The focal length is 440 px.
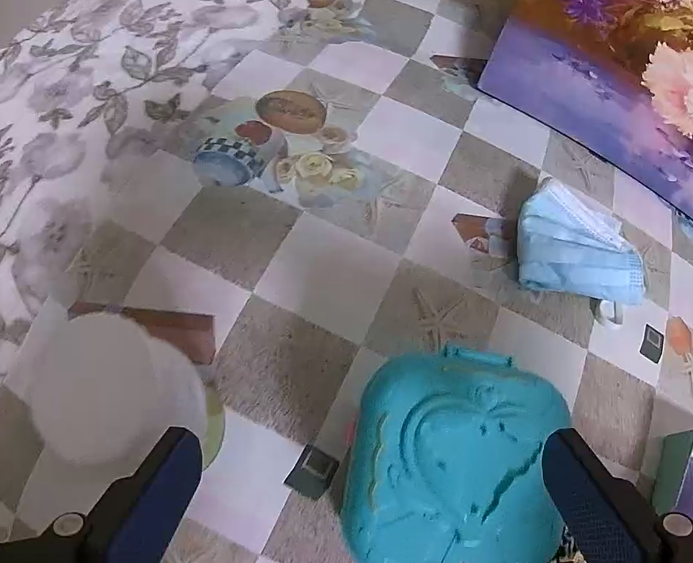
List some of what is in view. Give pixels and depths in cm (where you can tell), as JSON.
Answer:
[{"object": "teal case", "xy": [454, 475], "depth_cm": 13.0}, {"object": "yellow-green band", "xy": [212, 425]}]

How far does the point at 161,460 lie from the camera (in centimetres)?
9.1

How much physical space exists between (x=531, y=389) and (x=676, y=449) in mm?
168

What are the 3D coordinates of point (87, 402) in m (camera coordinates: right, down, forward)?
(-0.079, 0.035, 0.114)

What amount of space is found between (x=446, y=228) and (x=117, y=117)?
0.26 meters

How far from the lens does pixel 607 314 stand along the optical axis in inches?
10.27

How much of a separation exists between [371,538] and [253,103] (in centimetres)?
29.0

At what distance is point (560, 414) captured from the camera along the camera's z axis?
145 mm

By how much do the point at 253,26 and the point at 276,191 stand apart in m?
0.19

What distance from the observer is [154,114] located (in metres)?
0.29

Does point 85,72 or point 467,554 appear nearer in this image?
point 467,554

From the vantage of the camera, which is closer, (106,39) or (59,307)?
(59,307)

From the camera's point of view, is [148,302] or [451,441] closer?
[451,441]

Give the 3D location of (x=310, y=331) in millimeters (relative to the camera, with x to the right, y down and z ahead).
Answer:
(-19, 27, 238)

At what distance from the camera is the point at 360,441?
14.0 centimetres

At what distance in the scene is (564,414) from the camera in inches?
5.77

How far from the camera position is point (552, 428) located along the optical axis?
0.14 meters

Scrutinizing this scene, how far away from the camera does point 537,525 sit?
0.13m
